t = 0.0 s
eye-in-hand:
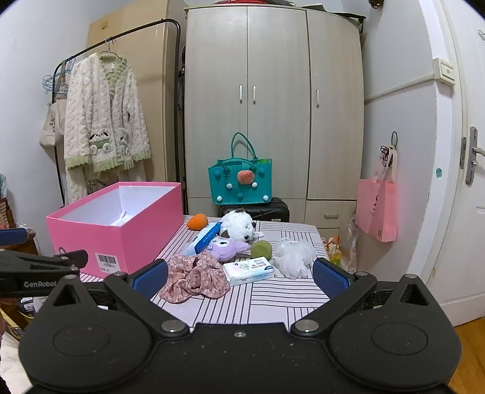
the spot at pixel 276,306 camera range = 311 mm.
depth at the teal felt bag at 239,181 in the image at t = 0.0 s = 1063 mm.
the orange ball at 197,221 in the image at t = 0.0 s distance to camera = 547 mm.
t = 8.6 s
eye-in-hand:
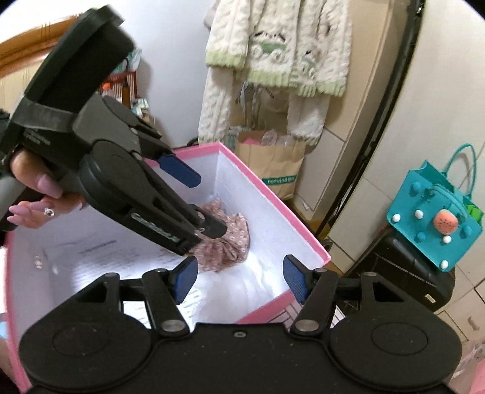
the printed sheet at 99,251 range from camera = 266 mm.
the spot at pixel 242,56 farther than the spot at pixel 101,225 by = 310 mm.
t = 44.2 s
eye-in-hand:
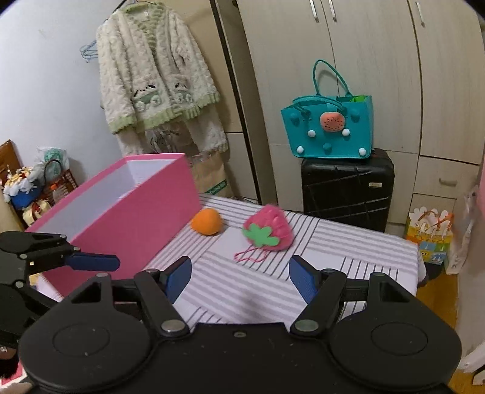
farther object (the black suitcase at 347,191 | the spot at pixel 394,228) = The spot at pixel 394,228.
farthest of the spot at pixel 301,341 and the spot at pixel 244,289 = The spot at pixel 244,289.
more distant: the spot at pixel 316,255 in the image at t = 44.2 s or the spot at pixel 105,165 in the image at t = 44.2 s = The spot at pixel 105,165 in the image at t = 44.2 s.
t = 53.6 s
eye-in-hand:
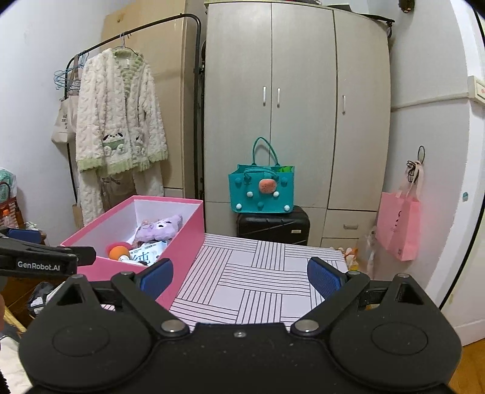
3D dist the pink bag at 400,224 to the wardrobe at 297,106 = 771 mm.
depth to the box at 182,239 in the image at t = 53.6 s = 407 mm.
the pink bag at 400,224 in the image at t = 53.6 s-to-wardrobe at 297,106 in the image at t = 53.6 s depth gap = 232 mm.
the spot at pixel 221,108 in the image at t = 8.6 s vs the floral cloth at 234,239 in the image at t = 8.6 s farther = The spot at pixel 221,108 in the image at t = 8.6 s.
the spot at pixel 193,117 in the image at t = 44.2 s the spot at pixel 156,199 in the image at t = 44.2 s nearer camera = The spot at pixel 156,199 in the image at t = 44.2 s.
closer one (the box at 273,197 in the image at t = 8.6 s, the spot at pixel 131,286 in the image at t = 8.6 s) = The spot at pixel 131,286 in the image at t = 8.6 s.
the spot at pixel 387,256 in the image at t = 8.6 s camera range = 595 mm.
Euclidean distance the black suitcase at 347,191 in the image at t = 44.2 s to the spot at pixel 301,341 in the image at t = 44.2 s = 785 mm.
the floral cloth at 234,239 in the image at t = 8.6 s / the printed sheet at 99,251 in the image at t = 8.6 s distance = 188 mm.
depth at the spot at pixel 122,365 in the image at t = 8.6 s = 36 mm.
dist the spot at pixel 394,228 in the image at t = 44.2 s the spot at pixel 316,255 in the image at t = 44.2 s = 965 mm.
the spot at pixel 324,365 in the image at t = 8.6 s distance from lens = 40 mm.
